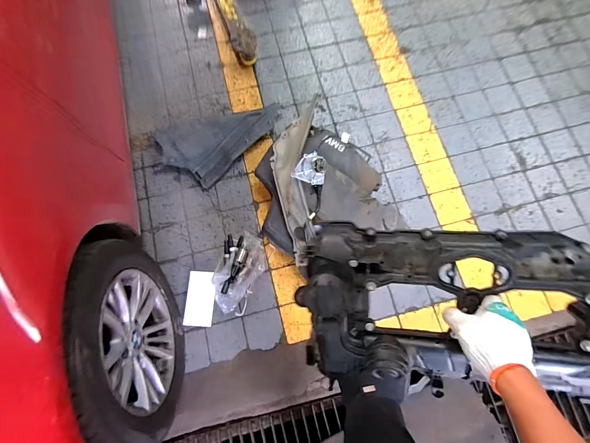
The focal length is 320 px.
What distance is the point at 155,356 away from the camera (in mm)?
1113

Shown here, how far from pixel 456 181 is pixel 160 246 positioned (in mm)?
1309

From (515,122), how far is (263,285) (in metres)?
1.323

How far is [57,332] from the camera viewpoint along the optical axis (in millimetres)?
686

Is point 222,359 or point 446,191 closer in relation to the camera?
point 222,359

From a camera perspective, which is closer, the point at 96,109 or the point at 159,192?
the point at 96,109

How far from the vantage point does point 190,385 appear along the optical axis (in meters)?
1.192

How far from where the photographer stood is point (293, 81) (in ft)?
5.062

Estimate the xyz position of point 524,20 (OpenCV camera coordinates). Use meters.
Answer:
(1.103, -0.961, 1.519)

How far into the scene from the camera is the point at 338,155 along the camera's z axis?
4.326 ft

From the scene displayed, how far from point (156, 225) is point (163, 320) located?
0.432 meters

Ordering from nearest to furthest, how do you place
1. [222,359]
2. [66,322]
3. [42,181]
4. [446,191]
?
[66,322] < [42,181] < [222,359] < [446,191]

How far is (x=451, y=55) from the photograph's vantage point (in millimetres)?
1521

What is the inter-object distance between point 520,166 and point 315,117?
3.044ft

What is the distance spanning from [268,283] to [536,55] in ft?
5.312

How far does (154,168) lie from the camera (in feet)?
4.771

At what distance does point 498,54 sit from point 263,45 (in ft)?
3.685

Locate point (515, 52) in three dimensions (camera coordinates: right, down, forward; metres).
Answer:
(1.040, -0.795, 1.492)

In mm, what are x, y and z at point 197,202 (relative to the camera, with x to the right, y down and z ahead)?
(-427, -82, 1423)

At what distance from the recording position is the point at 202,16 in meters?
1.646

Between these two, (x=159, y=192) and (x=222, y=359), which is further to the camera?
(x=159, y=192)

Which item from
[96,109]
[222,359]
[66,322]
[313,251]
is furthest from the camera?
[222,359]

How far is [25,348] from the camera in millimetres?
630
